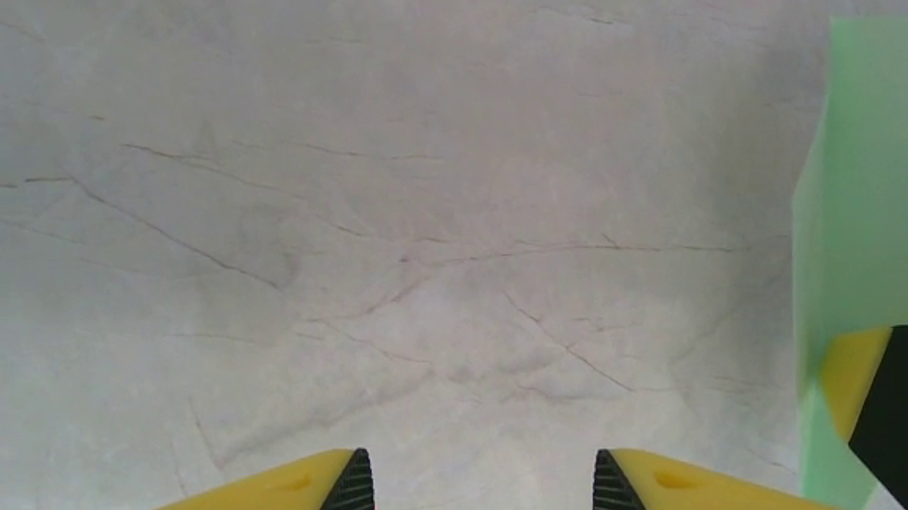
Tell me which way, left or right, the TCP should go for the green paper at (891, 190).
Right
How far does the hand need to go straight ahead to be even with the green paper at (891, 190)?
About 5.3 in
